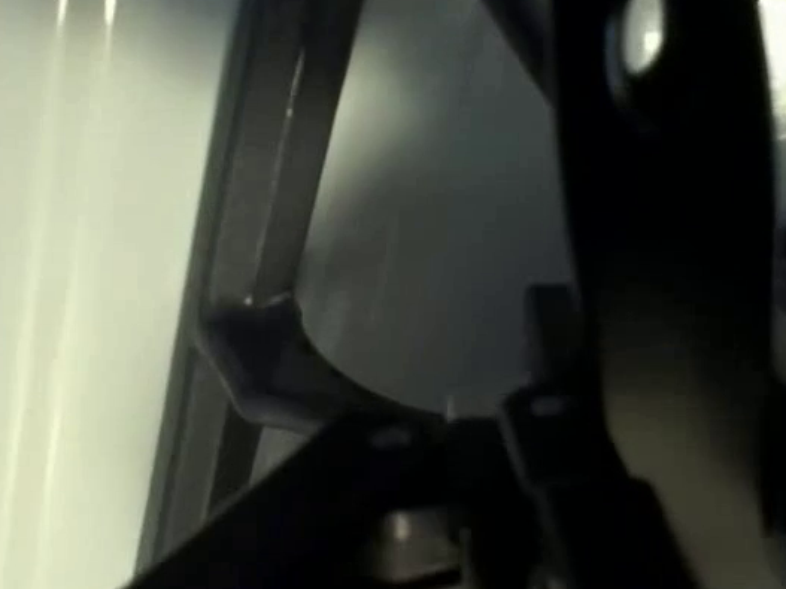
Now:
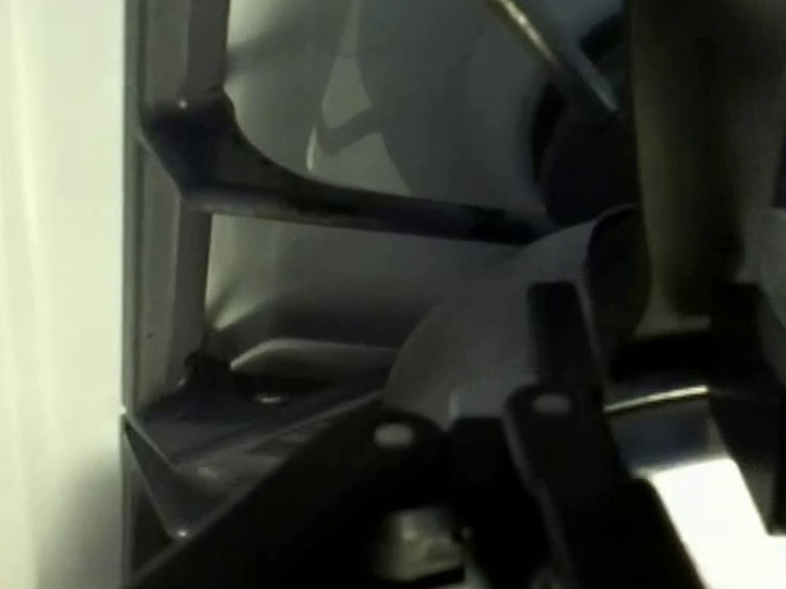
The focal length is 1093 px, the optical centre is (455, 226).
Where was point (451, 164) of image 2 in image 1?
hidden
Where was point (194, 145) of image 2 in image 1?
[255, 348]
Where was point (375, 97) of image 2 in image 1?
[455, 319]
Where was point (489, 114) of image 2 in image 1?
hidden
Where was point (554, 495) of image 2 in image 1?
on the gripper
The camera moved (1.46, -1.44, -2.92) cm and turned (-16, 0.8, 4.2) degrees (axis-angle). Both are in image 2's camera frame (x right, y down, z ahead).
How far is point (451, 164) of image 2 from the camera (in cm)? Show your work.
Match in image 1: hidden, so can't triangulate
Depth ~ 27.2 cm
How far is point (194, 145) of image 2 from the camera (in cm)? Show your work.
Match in image 1: (255, 348)
Lens distortion: small
Corrected for the turn = (255, 348) rotated by (16, -0.8, -4.2) degrees = (236, 56)
Disparity in y = 56 - 145 = -89 px
Pixels from centre = 56 - 226 = -170 px
Depth = (focal length * move down - pixels from centre * move ahead) / disparity = (1093 * (-1.44) - (-170) * (-2.92)) / (-89) = (-1573.92 - 496.4) / (-89) = -2070.32 / (-89) = 23.3 cm
